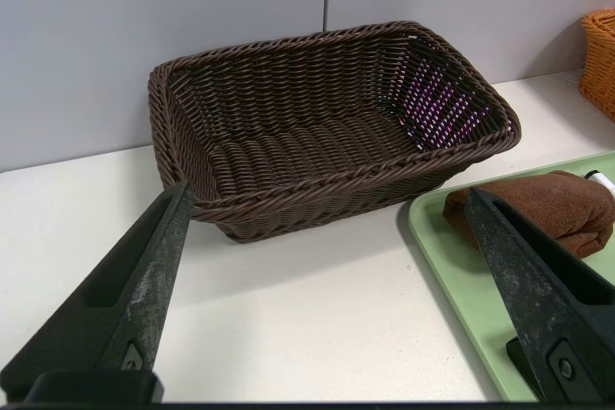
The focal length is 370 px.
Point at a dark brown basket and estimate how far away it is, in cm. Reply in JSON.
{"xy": [316, 126], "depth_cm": 43.5}
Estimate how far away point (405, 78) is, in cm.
41.7
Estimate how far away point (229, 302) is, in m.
0.314
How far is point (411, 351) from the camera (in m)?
0.288
